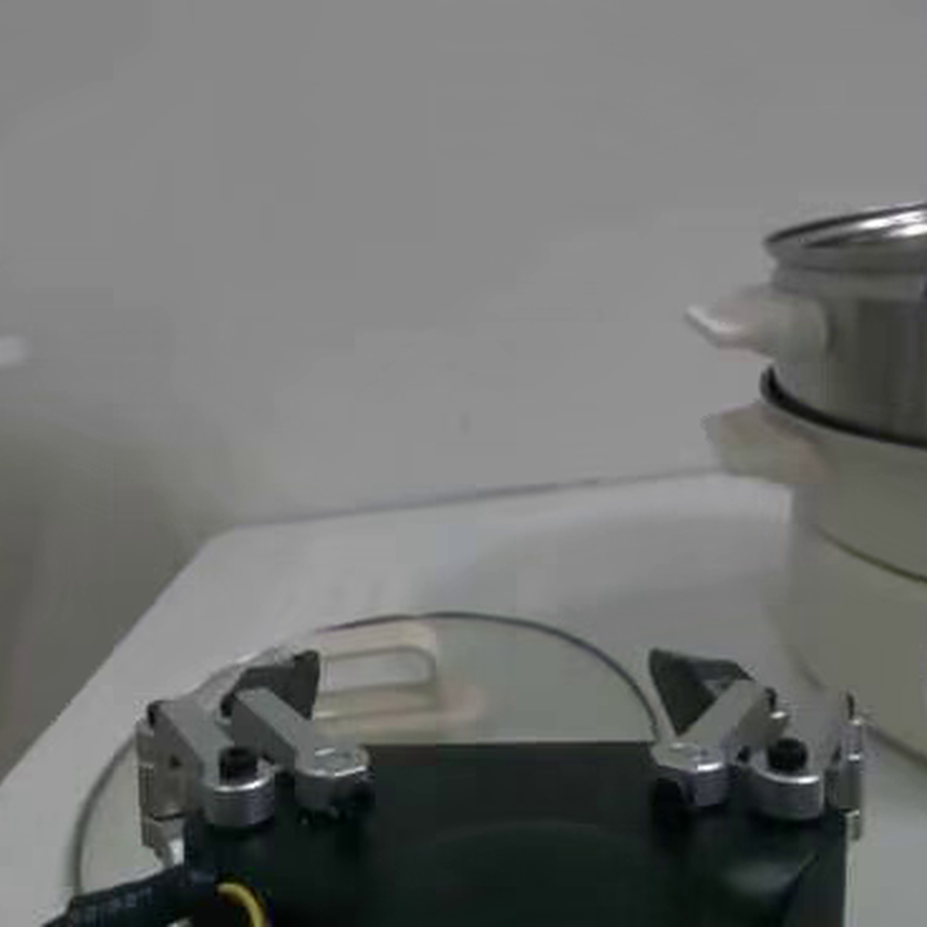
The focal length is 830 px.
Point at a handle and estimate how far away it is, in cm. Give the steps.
Position in the image: (769, 323)
Edge pixels: (705, 307), (828, 335)
Span in the image = √((828 - 705)² + (335 - 307)²) = 126 px
True span ≈ 5.7 cm
Distance = focal length × true span / span in the image = 830 × 5.7 / 126 = 37.5 cm
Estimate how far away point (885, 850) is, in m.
0.31
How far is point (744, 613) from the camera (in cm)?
49.9
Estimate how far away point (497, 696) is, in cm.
44.7
